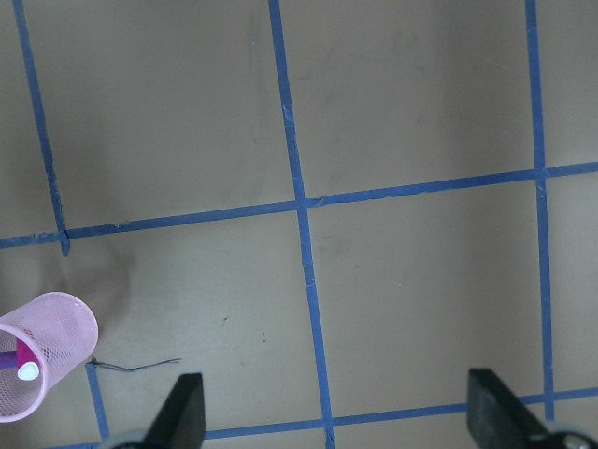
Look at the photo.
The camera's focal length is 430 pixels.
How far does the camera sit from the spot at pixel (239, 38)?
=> Around 413 millimetres
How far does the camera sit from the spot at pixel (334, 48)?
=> Around 413 millimetres
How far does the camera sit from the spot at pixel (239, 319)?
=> Around 456 millimetres
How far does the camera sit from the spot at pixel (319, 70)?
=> Around 417 millimetres
